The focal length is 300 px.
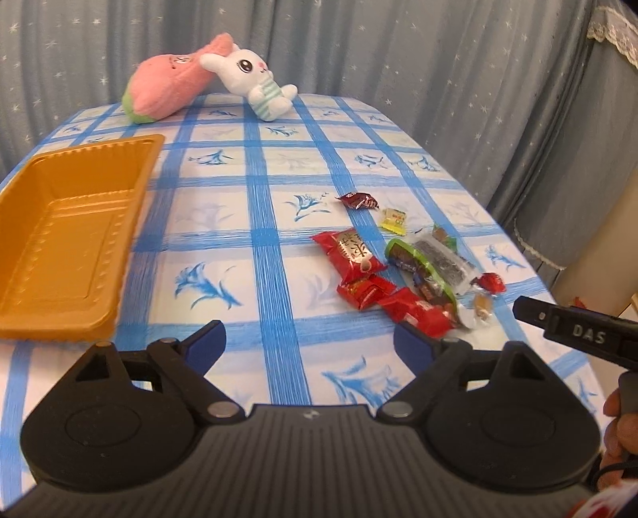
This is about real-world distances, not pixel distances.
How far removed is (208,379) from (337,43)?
848 mm

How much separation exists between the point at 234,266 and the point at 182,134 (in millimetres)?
324

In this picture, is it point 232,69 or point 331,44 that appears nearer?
point 232,69

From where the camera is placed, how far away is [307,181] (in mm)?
389

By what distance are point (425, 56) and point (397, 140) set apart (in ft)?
1.419

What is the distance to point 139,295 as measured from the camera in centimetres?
22.8

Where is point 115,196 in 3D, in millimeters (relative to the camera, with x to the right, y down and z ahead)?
(-248, -71, 315)

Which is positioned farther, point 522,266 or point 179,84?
point 179,84

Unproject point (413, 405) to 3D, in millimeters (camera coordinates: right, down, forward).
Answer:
(24, 36, 61)

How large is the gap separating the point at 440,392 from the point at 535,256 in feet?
4.539

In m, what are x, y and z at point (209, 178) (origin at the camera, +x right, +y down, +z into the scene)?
(-0.132, -0.096, 0.364)

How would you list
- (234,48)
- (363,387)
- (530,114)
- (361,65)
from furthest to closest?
(530,114), (361,65), (234,48), (363,387)

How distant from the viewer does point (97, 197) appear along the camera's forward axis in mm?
309

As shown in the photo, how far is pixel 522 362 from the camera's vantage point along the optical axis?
7.1 cm

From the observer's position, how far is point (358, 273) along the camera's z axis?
264mm

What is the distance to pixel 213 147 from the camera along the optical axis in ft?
1.396

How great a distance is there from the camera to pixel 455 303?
23.7cm

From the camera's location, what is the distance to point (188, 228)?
298 mm

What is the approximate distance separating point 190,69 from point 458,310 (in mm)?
561

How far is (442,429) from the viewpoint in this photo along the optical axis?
50 mm

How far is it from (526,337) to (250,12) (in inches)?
32.13

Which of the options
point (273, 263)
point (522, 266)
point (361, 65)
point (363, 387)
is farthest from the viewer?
point (361, 65)
